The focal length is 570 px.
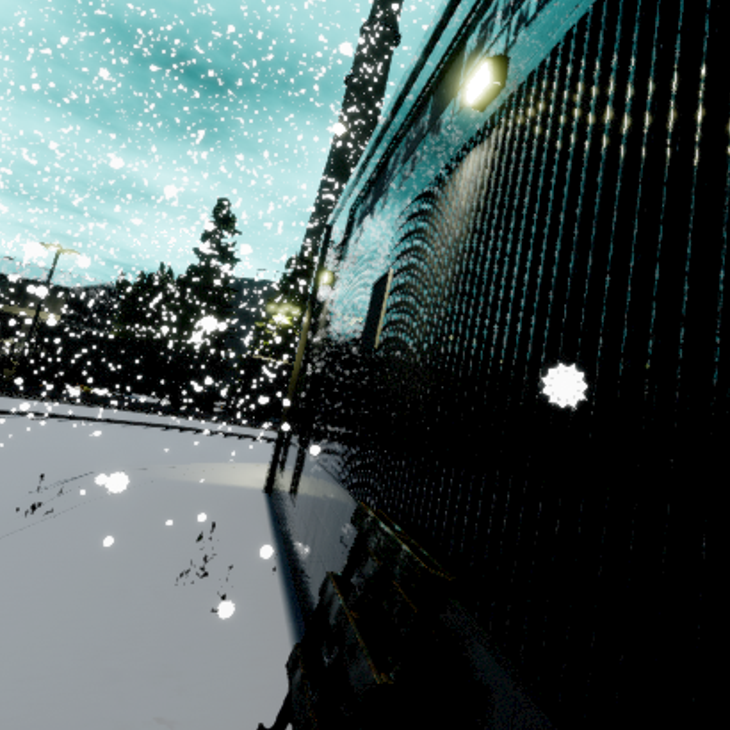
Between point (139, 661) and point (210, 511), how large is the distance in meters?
6.98

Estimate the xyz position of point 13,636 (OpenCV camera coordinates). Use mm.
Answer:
(-3285, 2511, 6380)

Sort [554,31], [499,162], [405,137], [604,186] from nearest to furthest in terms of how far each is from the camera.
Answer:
[604,186] < [554,31] < [499,162] < [405,137]

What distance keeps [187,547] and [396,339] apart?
6.12 m

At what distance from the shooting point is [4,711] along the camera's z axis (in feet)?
16.9

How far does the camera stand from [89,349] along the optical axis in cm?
4091

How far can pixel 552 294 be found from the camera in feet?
9.35

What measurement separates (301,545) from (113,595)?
256 centimetres

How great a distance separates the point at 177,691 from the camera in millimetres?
5747

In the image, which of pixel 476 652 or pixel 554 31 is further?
pixel 554 31

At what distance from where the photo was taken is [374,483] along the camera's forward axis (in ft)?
18.7

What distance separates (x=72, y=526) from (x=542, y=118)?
10.1 metres

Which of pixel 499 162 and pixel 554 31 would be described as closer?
pixel 554 31

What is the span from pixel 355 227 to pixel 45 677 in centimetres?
956

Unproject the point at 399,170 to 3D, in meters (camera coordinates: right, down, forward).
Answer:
(0.59, -3.18, 8.87)

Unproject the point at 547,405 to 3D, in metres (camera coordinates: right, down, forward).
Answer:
(0.90, 0.18, 2.72)

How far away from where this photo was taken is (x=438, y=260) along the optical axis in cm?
507

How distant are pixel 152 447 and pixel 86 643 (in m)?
18.4

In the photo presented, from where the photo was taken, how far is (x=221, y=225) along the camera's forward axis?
184 ft

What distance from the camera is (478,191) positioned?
171 inches

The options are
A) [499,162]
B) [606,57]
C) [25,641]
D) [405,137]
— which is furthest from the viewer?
[405,137]

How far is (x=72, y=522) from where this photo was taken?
1069 centimetres

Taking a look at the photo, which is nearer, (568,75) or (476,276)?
(568,75)
